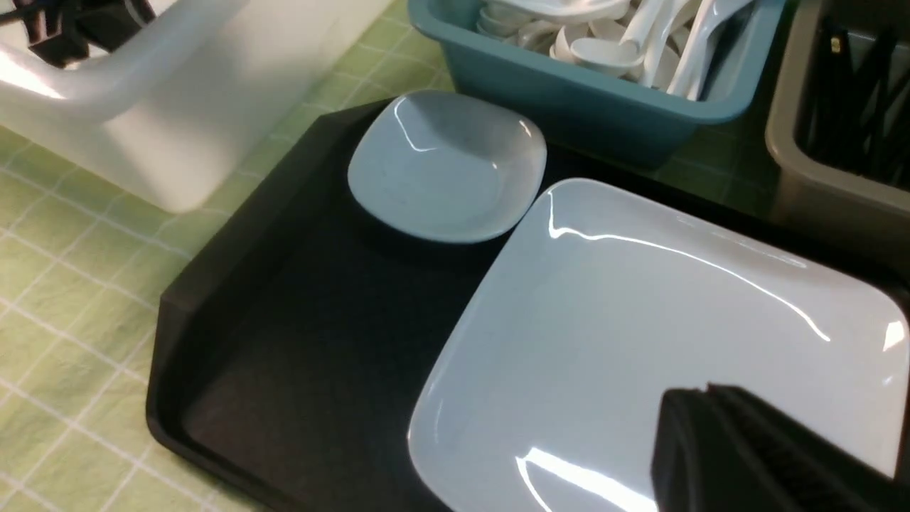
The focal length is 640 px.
Determine whether the plate or the dish is closer to the camera.
Looks like the plate.

Give me the width of the dish, please.
It's about 0.130 m across.

What's the spatial distance between the dish at column 445, row 167 and the plate at column 640, row 319?
I'd say 0.177 m.

